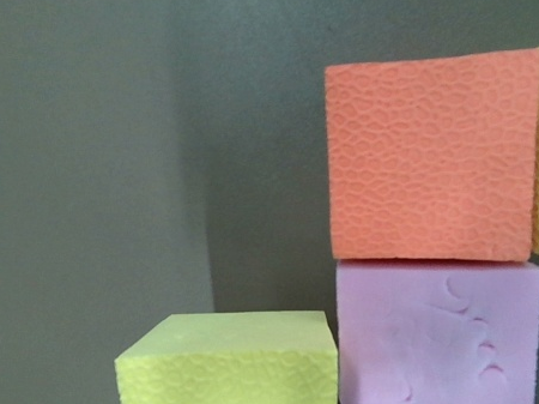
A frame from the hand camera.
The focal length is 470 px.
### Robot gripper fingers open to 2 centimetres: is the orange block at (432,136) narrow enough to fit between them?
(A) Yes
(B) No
B

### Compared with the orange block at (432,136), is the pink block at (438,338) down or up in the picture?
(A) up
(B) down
B

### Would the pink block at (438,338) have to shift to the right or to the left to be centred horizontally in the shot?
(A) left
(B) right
A

